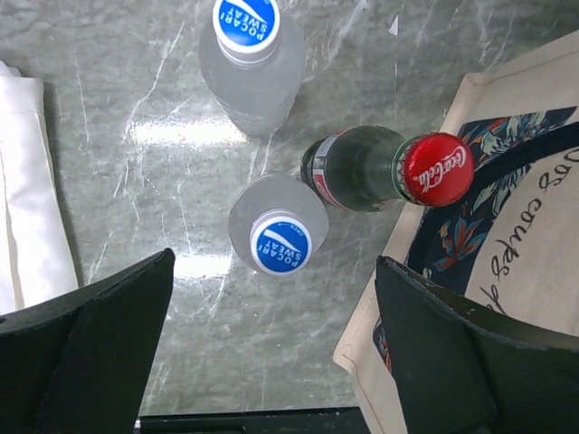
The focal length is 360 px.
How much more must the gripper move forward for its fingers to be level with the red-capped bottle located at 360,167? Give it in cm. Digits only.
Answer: 5.4
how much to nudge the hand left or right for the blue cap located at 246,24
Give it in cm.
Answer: left: 1.3
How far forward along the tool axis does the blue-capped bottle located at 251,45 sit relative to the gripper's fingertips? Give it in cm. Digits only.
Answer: 7.6
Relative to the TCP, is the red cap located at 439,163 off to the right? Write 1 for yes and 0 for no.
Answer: 1
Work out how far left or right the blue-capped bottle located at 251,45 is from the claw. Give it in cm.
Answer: left: 1.1
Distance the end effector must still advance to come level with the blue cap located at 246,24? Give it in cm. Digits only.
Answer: 8.1
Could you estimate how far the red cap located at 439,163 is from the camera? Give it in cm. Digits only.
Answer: 12.8
